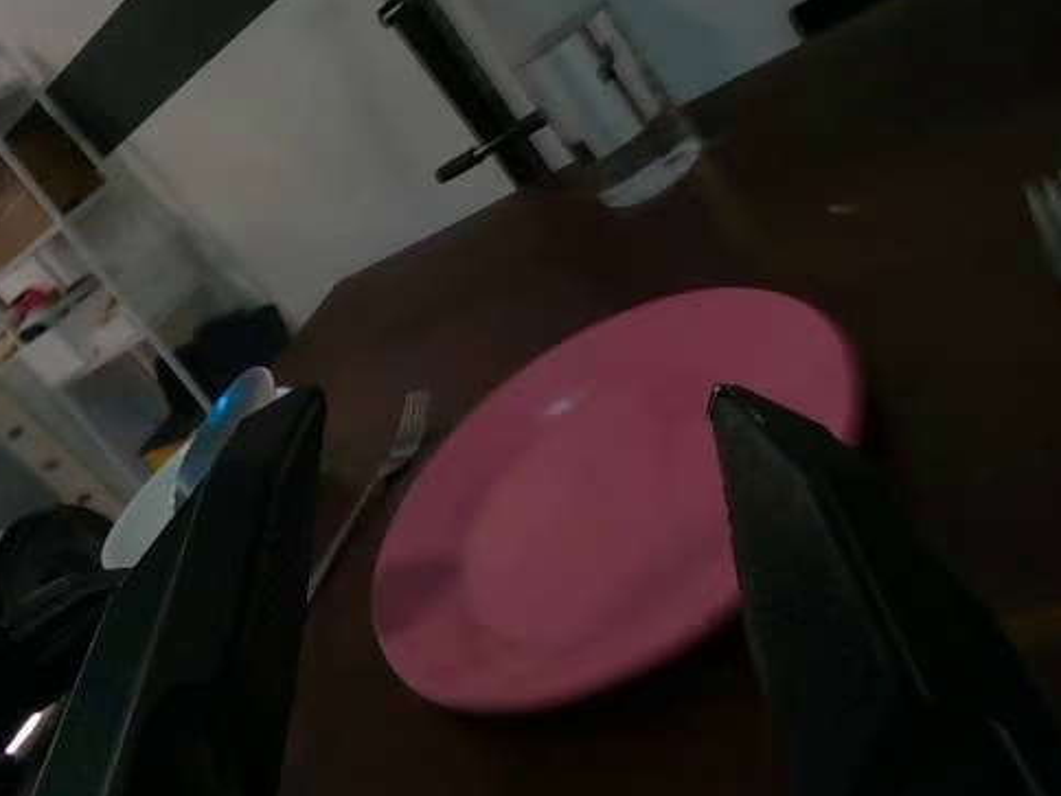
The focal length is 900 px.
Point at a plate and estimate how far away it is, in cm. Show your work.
Pixel: (555, 560)
Opposite edges: (389, 663), (842, 339)
Apparent size = sqrt((842 - 389)**2 + (663 - 339)**2) = 557 px
Real size ~ 18.8 cm
Distance from the camera = focal length * real size / apparent size = 900 * 18.8 / 557 = 30.4 cm
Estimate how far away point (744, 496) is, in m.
0.099
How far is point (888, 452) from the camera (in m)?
0.261
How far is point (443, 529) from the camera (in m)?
0.373
